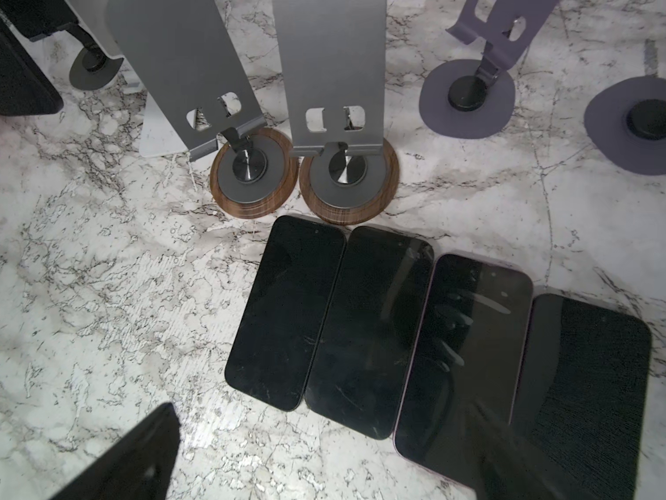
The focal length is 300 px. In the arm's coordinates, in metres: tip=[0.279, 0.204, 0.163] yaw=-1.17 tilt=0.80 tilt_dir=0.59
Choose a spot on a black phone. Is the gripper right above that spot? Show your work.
Black phone: pixel (469, 345)
Where the gripper would land: (350, 383)
Error right in the image ~ 0.089 m
Error up in the image ~ 0.024 m
Image right, in the arm's axes = (cos(yaw), sin(yaw)) = (cos(-1.17), sin(-1.17)) = (0.390, -0.921)
Image up, in the arm's axes = (-sin(yaw), cos(yaw)) = (0.921, 0.390)
Move = error right * image right + error up * image up = 0.089 * (0.390, -0.921) + 0.024 * (0.921, 0.390) = (0.057, -0.073) m
Goal = tip + move = (0.279, 0.204) + (0.057, -0.073) = (0.336, 0.131) m
Length of the move = sqrt(0.057**2 + (-0.073)**2) = 0.093 m
Lined up (within 0.02 m)? 0.093 >= 0.02, so no
